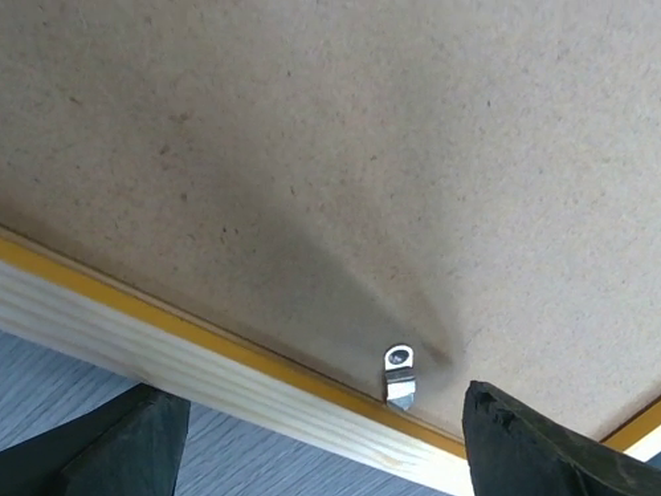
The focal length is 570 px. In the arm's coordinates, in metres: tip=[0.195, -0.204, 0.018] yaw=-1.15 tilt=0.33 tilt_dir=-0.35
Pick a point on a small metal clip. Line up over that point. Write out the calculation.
Small metal clip: at (398, 357)
Where the gripper would land: (313, 363)
Error right in the picture ~ 0.026 m
Error up in the picture ~ -0.004 m
Picture right, in the arm's axes = (cos(yaw), sin(yaw)) = (cos(-1.15), sin(-1.15)) = (0.408, -0.913)
Picture up, in the arm's axes = (-sin(yaw), cos(yaw)) = (0.913, 0.408)
Move = error right * picture right + error up * picture up = 0.026 * (0.408, -0.913) + (-0.004) * (0.913, 0.408) = (0.007, -0.025) m
New position = tip + move = (0.195, -0.204) + (0.007, -0.025) = (0.202, -0.229) m
Length of the move = sqrt(0.007**2 + (-0.025)**2) = 0.026 m
Already lined up (within 0.02 m)? 0.026 >= 0.02, so no
